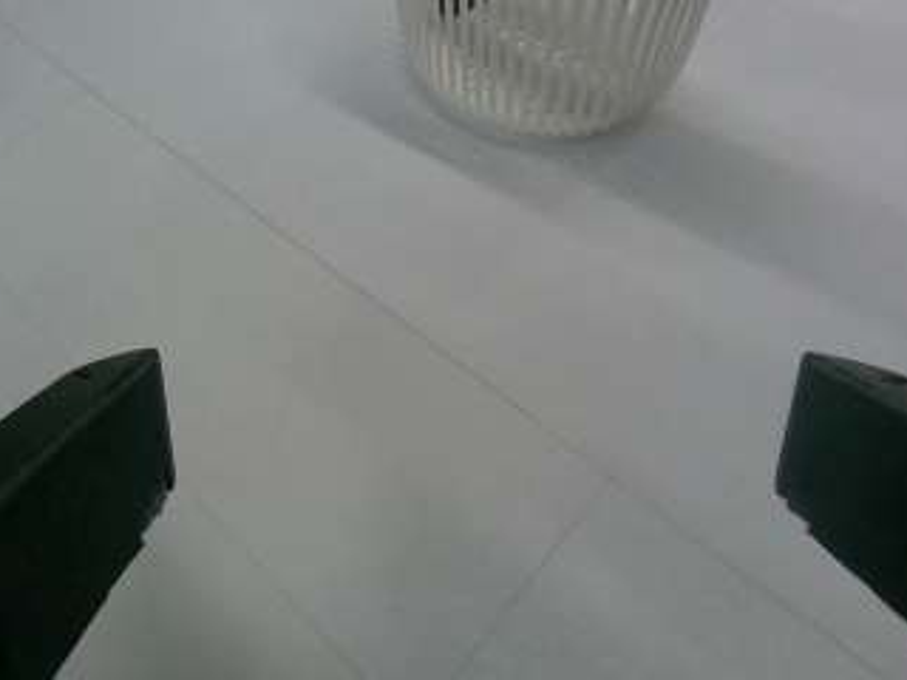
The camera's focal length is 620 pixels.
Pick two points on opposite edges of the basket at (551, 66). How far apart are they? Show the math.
Real size ≈ 10.9 cm
Edges: (415, 70), (681, 70)
Size in the image = 681 − 415 = 266 px
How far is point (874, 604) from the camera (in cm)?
16.8
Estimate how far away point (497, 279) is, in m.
0.229
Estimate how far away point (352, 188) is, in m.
0.258
